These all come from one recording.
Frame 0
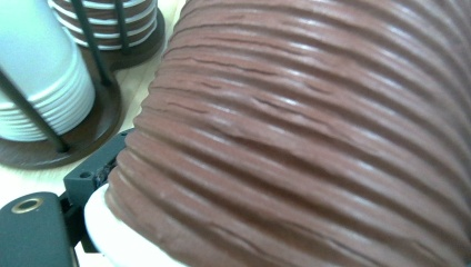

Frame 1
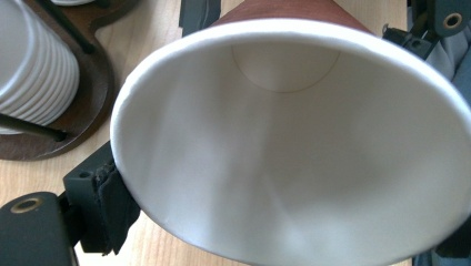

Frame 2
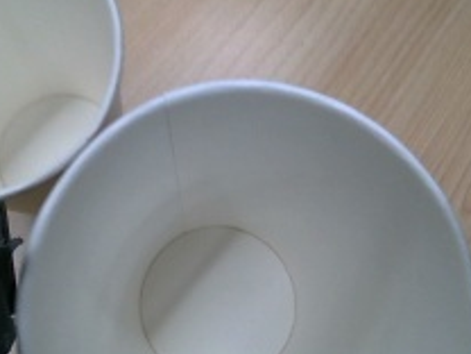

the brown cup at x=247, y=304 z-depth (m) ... 0.189
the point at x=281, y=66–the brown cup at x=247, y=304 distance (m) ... 0.105
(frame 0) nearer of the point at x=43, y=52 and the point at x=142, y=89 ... point at x=43, y=52
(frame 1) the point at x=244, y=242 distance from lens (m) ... 0.085
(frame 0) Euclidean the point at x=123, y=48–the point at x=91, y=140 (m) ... 0.088
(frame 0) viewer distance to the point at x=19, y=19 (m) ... 0.113
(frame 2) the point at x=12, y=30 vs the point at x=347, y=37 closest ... point at x=12, y=30
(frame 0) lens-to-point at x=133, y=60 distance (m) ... 0.226
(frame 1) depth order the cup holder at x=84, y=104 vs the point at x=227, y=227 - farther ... cup holder at x=84, y=104
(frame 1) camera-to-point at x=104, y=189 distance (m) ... 0.062
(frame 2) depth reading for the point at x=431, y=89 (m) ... 0.227
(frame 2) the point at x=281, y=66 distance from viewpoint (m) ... 0.223
